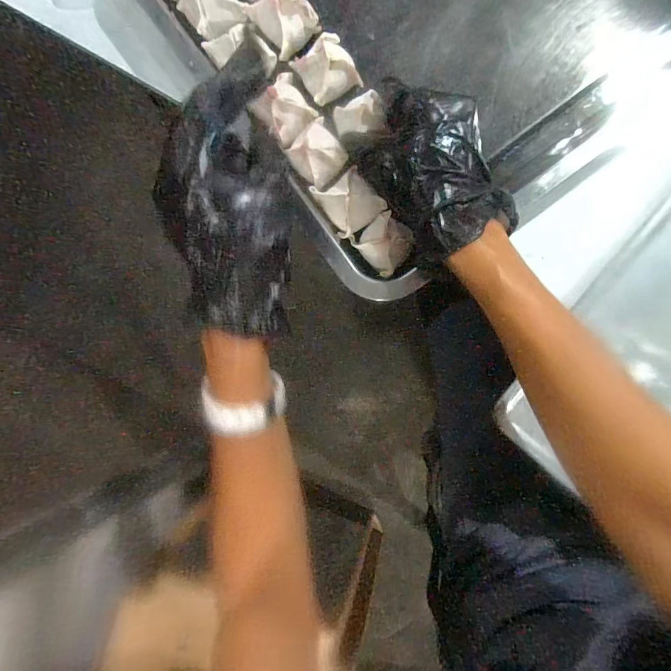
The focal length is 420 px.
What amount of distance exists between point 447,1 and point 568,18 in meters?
0.099

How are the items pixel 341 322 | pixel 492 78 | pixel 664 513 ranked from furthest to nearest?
pixel 341 322 > pixel 492 78 > pixel 664 513

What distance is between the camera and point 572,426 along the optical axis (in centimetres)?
22.7

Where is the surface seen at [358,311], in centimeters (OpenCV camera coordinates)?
(5.8, -5.4, 98.3)

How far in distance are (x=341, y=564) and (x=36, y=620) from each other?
1.800 feet

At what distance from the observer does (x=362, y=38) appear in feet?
1.155

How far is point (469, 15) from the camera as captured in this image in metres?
0.340

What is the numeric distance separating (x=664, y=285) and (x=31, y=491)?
779 mm

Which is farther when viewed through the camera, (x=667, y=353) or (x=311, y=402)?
(x=311, y=402)

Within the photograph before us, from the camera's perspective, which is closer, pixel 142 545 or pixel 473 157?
pixel 473 157

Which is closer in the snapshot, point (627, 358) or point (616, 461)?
point (616, 461)

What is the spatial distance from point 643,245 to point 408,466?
769mm

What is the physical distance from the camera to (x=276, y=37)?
34.1cm

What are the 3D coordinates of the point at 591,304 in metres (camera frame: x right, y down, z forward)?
(0.206, -0.024, 0.323)

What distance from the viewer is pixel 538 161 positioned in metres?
0.325

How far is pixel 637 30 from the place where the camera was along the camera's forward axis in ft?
1.034

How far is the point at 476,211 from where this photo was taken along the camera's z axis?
0.822ft

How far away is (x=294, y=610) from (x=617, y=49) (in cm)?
48.3

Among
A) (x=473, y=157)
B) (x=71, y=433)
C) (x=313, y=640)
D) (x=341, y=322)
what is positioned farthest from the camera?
(x=341, y=322)

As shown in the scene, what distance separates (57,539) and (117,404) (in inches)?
8.18

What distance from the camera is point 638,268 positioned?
1.041ft

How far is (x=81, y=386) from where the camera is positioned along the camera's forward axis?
0.707m

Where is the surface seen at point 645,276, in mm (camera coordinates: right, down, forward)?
(247, -47, 316)
